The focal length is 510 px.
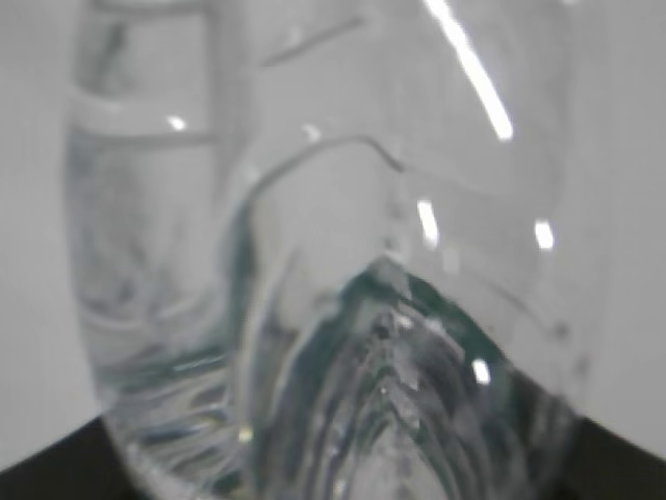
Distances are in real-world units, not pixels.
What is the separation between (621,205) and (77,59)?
0.322 metres

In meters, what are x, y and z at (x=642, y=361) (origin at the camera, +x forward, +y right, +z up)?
(0.294, 0.175, -0.075)

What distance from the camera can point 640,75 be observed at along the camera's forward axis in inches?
11.56

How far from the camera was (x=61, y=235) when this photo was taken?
283 millimetres

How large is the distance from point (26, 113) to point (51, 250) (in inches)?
2.84

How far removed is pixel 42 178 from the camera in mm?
268

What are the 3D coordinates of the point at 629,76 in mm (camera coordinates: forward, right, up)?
(298, 170, 89)

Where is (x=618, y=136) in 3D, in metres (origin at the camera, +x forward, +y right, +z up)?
(0.301, 0.166, 0.055)

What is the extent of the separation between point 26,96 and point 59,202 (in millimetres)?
57

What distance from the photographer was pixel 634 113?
29.6cm

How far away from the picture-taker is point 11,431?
259 mm

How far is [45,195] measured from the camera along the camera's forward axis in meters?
0.270

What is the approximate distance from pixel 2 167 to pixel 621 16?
0.343 m

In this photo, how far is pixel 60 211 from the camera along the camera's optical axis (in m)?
0.281

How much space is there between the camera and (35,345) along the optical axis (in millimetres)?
270

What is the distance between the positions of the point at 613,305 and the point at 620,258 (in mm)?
28

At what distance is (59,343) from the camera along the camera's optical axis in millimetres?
286
